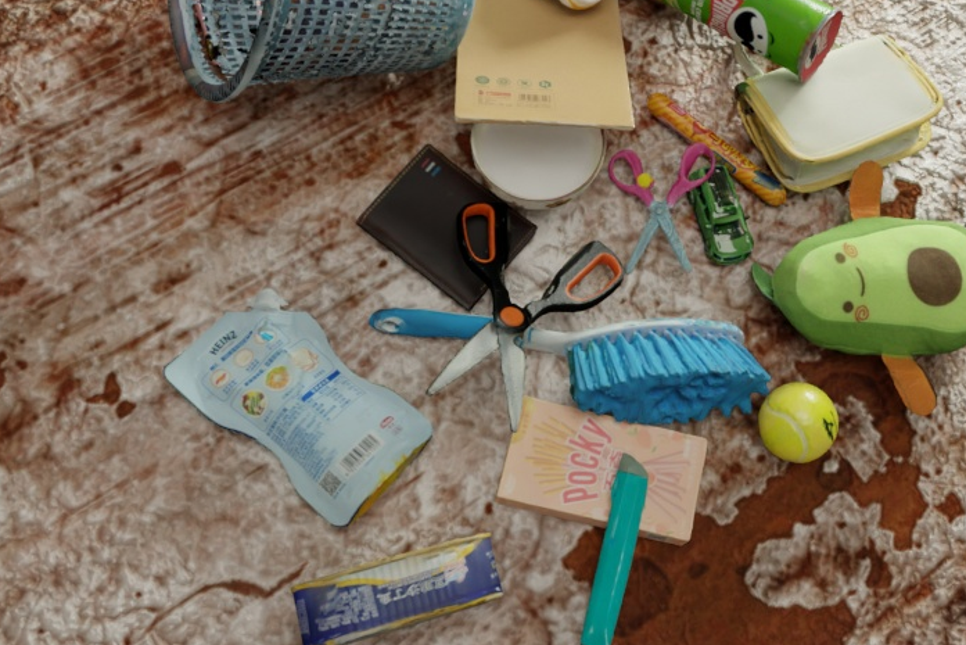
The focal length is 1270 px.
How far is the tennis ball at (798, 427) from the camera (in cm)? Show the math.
Edges: (798, 381), (798, 463)
Physical span ≈ 6.7 cm
Span in the image = 463 − 381 = 82 px
Distance from the camera = focal length × physical span / span in the image = 1270 × 6.7 / 82 = 103.8 cm
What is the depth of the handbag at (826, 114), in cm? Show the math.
Edges: (755, 145), (934, 84)
Physical span ≈ 17.5 cm
Span in the image = √((934 − 755)² + (145 − 84)²) = 189 px
Distance from the camera = focal length × physical span / span in the image = 1270 × 17.5 / 189 = 117.6 cm
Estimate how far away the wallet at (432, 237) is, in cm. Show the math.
Edges: (397, 174), (509, 262)
Physical span ≈ 12.1 cm
Span in the image = √((509 − 397)² + (262 − 174)²) = 142 px
Distance from the camera = focal length × physical span / span in the image = 1270 × 12.1 / 142 = 108.2 cm
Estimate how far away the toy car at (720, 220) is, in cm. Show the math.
Edges: (714, 165), (745, 259)
Physical span ≈ 8.7 cm
Span in the image = √((745 − 714)² + (259 − 165)²) = 99 px
Distance from the camera = focal length × physical span / span in the image = 1270 × 8.7 / 99 = 111.6 cm
